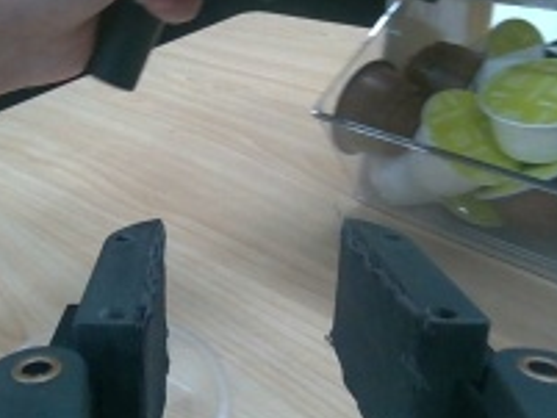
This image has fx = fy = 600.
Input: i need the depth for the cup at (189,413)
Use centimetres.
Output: I'd say 25.7 centimetres.
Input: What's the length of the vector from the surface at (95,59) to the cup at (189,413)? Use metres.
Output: Roughly 0.155 metres.
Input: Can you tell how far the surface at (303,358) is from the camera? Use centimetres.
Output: 28.3 centimetres, roughly.
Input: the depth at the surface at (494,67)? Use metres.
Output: 0.332 metres, roughly.
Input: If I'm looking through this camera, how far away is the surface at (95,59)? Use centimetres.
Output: Looks like 23.9 centimetres.
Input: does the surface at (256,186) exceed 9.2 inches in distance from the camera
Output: Yes
